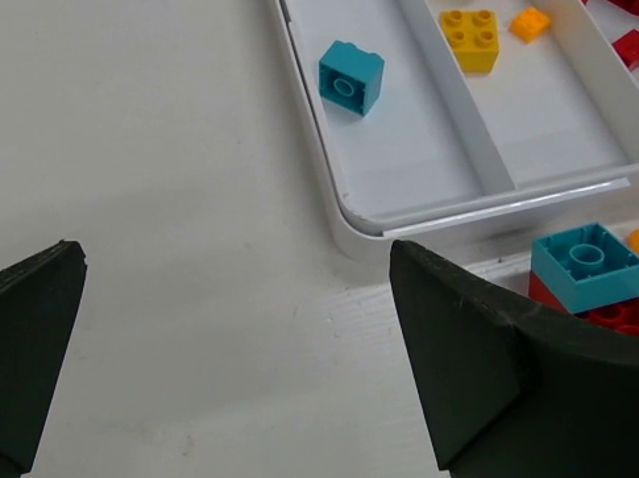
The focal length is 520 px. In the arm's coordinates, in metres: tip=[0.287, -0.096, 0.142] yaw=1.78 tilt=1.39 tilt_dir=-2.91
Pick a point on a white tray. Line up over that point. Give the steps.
White tray: at (500, 152)
Spot straight below the gripper: (277, 347)
Error right in the image: about 0.115 m
Error up in the image: about 0.081 m
Image right, in the arm's axes = (cos(yaw), sin(yaw)) = (cos(1.78), sin(1.78)) = (-0.208, 0.978)
Image up, in the arm's axes = (-sin(yaw), cos(yaw)) = (-0.978, -0.208)
Move = error right * image right + error up * image up = 0.115 * (-0.208, 0.978) + 0.081 * (-0.978, -0.208) = (-0.103, 0.096) m
New position = tip + move = (0.287, -0.096) + (-0.103, 0.096) = (0.184, 0.000) m
Length of the move = sqrt((-0.103)^2 + 0.096^2) = 0.141 m
Lined up before moving (within 0.02 m)? 0.141 >= 0.02, so no
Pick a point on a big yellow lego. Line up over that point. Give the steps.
Big yellow lego: at (469, 30)
Spot straight below the gripper: (277, 347)
Error right in the image: about 0.121 m
Error up in the image: about 0.171 m
Image right, in the arm's axes = (cos(yaw), sin(yaw)) = (cos(1.78), sin(1.78)) = (-0.208, 0.978)
Image up, in the arm's axes = (-sin(yaw), cos(yaw)) = (-0.978, -0.208)
Move = error right * image right + error up * image up = 0.121 * (-0.208, 0.978) + 0.171 * (-0.978, -0.208) = (-0.192, 0.083) m
New position = tip + move = (0.287, -0.096) + (-0.192, 0.083) = (0.095, -0.013) m
Length of the move = sqrt((-0.192)^2 + 0.083^2) = 0.209 m
Lined up before moving (within 0.02 m)? 0.209 >= 0.02, so no
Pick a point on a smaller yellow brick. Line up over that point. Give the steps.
Smaller yellow brick: at (531, 23)
Spot straight below the gripper: (277, 347)
Error right in the image: about 0.161 m
Error up in the image: about 0.180 m
Image right, in the arm's axes = (cos(yaw), sin(yaw)) = (cos(1.78), sin(1.78)) = (-0.208, 0.978)
Image up, in the arm's axes = (-sin(yaw), cos(yaw)) = (-0.978, -0.208)
Move = error right * image right + error up * image up = 0.161 * (-0.208, 0.978) + 0.180 * (-0.978, -0.208) = (-0.210, 0.120) m
New position = tip + move = (0.287, -0.096) + (-0.210, 0.120) = (0.077, 0.024) m
Length of the move = sqrt((-0.210)^2 + 0.120^2) = 0.242 m
Lined up before moving (within 0.02 m)? 0.242 >= 0.02, so no
